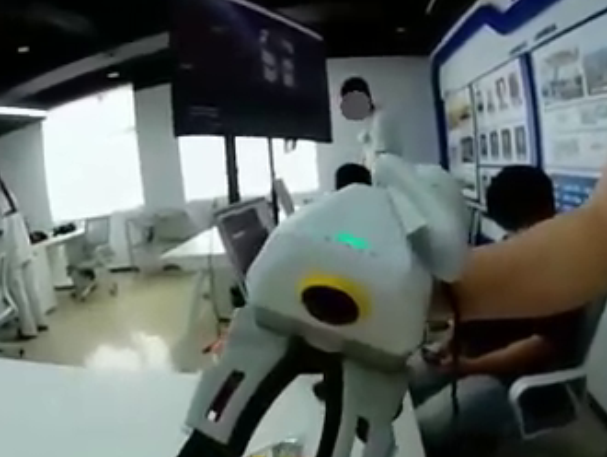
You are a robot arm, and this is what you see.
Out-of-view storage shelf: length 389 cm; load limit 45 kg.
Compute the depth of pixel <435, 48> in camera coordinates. Looks like 4196 mm.
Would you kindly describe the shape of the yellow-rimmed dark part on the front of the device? Round, like a ring
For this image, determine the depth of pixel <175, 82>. Around 682 mm.
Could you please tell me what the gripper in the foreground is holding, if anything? Nothing that can be seen
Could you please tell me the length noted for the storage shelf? 389 cm
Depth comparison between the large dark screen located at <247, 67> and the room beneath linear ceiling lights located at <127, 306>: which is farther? The room beneath linear ceiling lights is further.
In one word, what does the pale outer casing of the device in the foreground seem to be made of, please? Plastic
